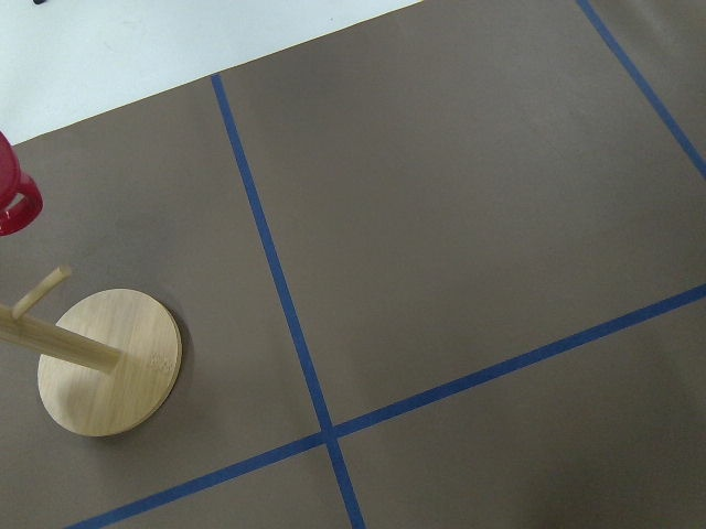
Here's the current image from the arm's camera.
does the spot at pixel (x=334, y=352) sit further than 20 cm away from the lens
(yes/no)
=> Yes
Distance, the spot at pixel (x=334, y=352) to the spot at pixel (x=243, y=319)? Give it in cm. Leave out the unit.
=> 8.8
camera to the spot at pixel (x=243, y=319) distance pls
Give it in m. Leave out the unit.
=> 0.459
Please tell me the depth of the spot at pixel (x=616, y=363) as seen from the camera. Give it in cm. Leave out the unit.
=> 41.7
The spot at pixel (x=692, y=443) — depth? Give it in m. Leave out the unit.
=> 0.391
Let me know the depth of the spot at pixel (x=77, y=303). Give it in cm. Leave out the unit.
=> 46.7
